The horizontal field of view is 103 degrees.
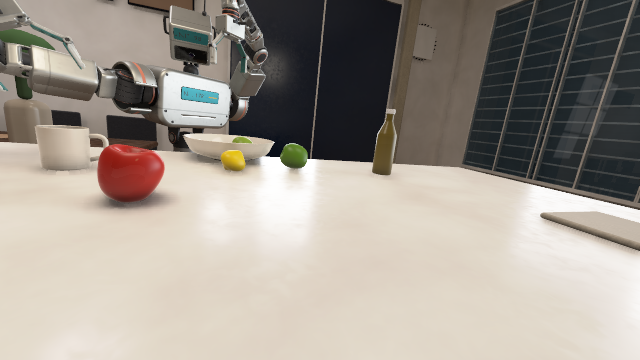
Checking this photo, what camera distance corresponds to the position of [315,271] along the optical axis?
0.294 metres

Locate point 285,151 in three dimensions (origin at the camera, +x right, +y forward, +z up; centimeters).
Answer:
(-11.7, 87.4, 9.7)

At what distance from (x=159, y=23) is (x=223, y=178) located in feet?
9.428

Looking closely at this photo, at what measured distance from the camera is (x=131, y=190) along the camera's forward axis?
1.376 feet

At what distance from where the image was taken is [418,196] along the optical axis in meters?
0.692

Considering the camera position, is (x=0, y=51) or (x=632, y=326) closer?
(x=632, y=326)

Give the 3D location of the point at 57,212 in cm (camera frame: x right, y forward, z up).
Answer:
(-38.3, 37.5, -4.7)

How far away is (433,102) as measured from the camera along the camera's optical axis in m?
3.838

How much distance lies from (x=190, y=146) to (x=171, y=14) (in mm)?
676

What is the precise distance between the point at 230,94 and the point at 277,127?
174.9 centimetres

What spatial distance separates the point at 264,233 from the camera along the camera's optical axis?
0.376 meters

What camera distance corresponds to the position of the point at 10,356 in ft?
0.540

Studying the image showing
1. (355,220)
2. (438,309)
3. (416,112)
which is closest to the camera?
(438,309)

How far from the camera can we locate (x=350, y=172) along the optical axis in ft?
3.100

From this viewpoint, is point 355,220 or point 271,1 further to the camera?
point 271,1

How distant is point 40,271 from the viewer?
0.246 metres

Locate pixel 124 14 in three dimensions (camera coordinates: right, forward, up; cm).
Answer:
(-191.8, 251.7, 162.4)

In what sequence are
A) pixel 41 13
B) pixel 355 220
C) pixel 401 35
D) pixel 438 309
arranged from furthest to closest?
1. pixel 401 35
2. pixel 41 13
3. pixel 355 220
4. pixel 438 309

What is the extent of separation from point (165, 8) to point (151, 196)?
2.963 m

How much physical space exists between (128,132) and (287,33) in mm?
2026

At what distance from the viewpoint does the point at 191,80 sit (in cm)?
119.4

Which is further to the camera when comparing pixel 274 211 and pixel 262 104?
pixel 262 104

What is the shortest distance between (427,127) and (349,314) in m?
4.120
